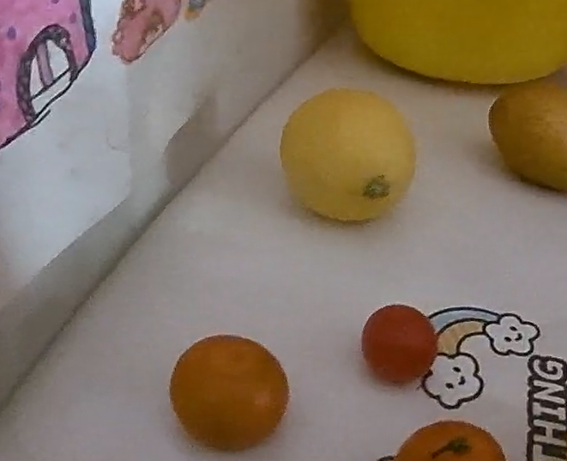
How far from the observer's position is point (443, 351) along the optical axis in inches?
8.18

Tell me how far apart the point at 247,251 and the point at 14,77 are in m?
0.124

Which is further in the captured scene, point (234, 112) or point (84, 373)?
point (234, 112)

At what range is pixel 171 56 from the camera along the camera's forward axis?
23.1 centimetres

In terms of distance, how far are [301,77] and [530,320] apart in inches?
9.76

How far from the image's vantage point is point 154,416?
0.593 ft

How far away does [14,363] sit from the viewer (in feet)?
0.618

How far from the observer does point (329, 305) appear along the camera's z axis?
0.226 m

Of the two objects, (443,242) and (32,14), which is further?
(443,242)

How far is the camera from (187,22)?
24.0 cm

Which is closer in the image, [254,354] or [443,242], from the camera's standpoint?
[254,354]

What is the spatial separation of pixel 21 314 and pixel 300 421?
0.095 m

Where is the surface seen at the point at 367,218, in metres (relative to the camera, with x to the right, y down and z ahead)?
(0.034, -0.005, 0.259)

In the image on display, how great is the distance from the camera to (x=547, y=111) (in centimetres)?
28.4

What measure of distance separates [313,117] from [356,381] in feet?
0.361

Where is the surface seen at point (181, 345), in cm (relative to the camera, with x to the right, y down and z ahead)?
(-3.4, 3.7, 20.6)

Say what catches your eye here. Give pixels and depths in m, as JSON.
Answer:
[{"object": "tablecloth", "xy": [540, 260], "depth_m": 0.255}, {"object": "rainbow", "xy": [456, 329], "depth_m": 0.217}]

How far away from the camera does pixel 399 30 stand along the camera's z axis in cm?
39.2
